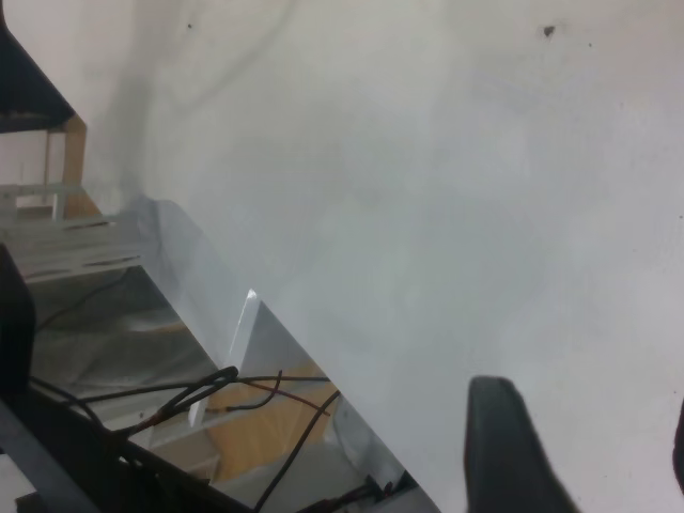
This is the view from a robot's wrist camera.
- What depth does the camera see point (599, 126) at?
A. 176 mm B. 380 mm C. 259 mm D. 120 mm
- C
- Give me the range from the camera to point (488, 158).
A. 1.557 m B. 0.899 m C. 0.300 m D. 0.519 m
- C
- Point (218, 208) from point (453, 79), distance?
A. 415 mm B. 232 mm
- B
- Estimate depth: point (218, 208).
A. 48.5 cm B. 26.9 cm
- A
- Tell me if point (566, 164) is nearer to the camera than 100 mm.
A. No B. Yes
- A
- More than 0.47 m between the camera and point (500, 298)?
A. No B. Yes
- A
